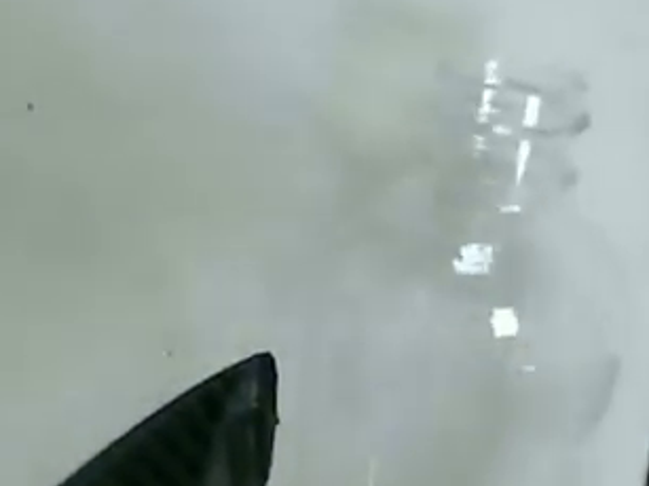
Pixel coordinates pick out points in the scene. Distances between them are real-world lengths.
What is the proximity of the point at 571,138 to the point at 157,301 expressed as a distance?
0.068 meters

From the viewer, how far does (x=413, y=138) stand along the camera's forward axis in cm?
13.8

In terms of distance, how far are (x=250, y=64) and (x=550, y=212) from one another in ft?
0.160

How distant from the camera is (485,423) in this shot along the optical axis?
0.511 ft

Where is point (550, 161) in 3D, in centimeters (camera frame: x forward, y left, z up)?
(13.8, -3.3, 1.2)

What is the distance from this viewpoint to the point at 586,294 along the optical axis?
0.145 meters

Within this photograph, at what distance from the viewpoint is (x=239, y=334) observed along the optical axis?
0.153 m

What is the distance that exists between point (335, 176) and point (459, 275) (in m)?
0.025

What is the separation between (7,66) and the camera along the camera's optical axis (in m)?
0.140

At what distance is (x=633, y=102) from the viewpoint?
0.134 metres

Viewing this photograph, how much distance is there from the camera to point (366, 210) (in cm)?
14.3

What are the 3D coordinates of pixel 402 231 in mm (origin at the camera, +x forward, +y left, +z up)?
(144, -12, 2)

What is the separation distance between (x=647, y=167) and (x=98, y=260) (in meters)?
0.084

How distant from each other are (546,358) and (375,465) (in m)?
0.035

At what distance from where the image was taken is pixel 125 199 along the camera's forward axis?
145 millimetres

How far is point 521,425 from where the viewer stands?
0.155 meters

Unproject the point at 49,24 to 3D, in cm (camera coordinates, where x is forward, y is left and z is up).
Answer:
(13.7, 3.8, 3.1)

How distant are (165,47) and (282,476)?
0.075m
